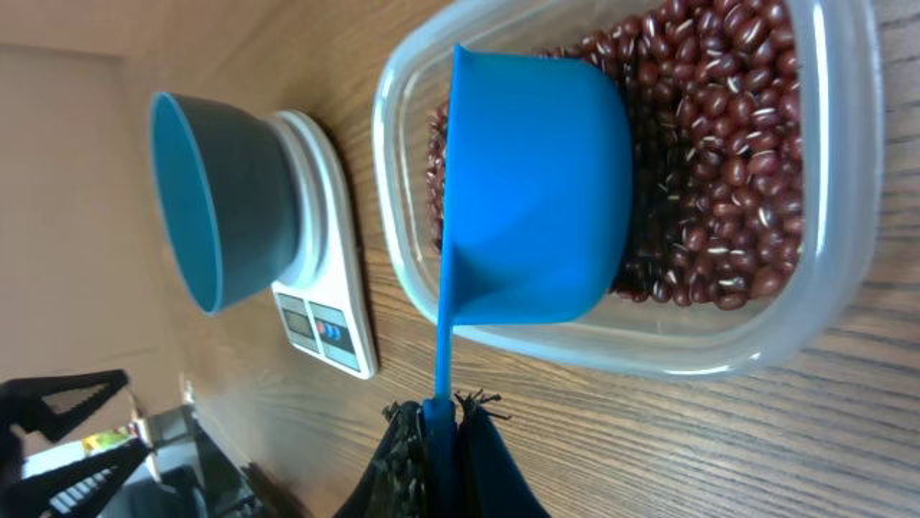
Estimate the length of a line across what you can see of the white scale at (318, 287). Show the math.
Actual size ≈ 21.7 cm
Edge pixels: (289, 111), (330, 364)
Size in the image = sqrt((330 - 289)^2 + (364 - 111)^2) = 256 px
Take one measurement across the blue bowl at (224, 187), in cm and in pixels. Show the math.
Actual size ≈ 13.8 cm
Edge pixels: (204, 100), (249, 295)
Size in the image = sqrt((249 - 204)^2 + (295 - 100)^2) = 200 px
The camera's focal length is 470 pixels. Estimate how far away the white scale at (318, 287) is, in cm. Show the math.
Depth = focal length * actual size / size in the image = 470 * 21.7 / 256 = 39.8 cm
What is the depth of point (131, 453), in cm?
33.7
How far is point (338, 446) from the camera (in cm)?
48.1
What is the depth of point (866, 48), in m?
0.085
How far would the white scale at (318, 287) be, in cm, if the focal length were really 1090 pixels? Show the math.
Depth = focal length * actual size / size in the image = 1090 * 21.7 / 256 = 92.4 cm
